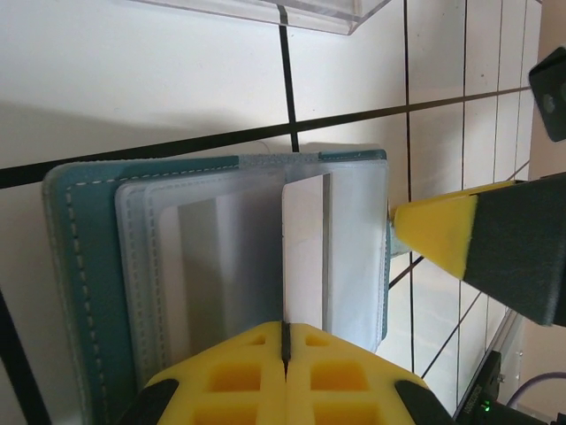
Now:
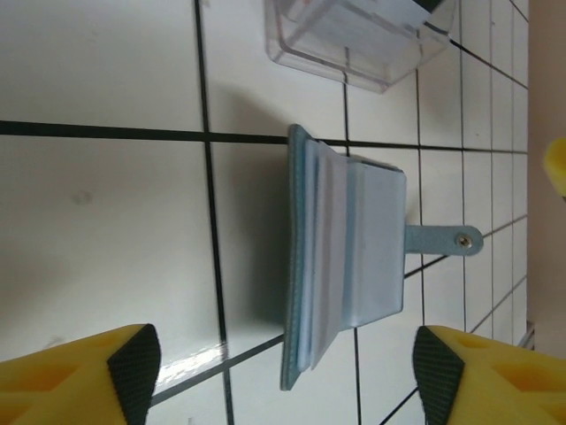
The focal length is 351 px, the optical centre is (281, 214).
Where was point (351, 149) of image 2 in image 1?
[302, 135]
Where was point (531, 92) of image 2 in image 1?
[545, 7]
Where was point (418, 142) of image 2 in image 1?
[407, 103]
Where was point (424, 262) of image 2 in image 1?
[412, 259]
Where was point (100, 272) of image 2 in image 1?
out of view
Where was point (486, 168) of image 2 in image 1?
[491, 116]
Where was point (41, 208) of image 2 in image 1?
out of view
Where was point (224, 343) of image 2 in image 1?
out of view
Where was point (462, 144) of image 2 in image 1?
[463, 92]
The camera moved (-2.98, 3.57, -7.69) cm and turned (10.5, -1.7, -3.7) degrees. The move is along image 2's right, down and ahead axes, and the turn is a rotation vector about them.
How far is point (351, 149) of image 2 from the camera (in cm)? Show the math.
Same point in image 1: (302, 135)
Lens distortion: small
Without the rotation = (302, 135) rotated by (-10.5, 1.7, 3.7) degrees = (315, 202)
Shift in y = 202 - 149 = 53 px
Pixels from centre = 202 - 214 = -12 px
Depth = (focal length * move down - pixels from centre * move ahead) / shift = (351 * 3.57 - (-12) * (-7.69)) / 53 = (1253.07 - 92.28) / 53 = 1160.79 / 53 = 21.9 cm
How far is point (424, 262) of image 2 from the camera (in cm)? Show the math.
Same point in image 1: (412, 259)
Lens distortion: small
Without the rotation = (412, 259) rotated by (-10.5, 1.7, 3.7) degrees = (425, 337)
Shift in y = 337 - 262 = 75 px
Pixels from centre = 337 - 214 = 123 px
Depth = (focal length * move down - pixels from centre * move ahead) / shift = (351 * 3.57 - 123 * (-7.69)) / 75 = (1253.07 - (-945.87)) / 75 = 2198.94 / 75 = 29.3 cm
